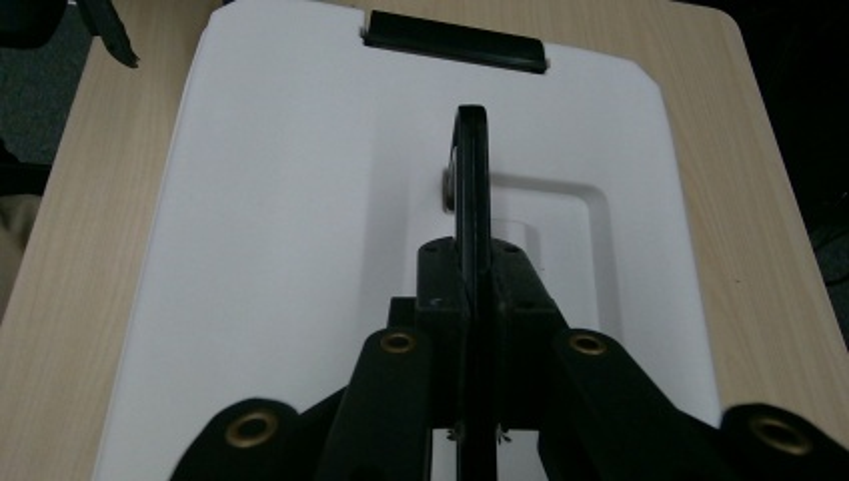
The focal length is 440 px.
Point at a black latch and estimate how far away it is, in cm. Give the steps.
Location: (455, 41)
Edges: (366, 27), (545, 58)
Apparent span = sqrt((545 - 366)^2 + (58 - 27)^2) = 182 px
Physical span ≈ 6.5 cm
Distance = focal length * physical span / apparent span = 440 * 6.5 / 182 = 15.7 cm
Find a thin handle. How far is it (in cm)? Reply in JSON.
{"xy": [471, 181], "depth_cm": 9.9}
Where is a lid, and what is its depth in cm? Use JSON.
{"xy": [279, 249], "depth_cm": 10.9}
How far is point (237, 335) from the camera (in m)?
0.097
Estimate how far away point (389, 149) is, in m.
0.131
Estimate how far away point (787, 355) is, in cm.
35.0
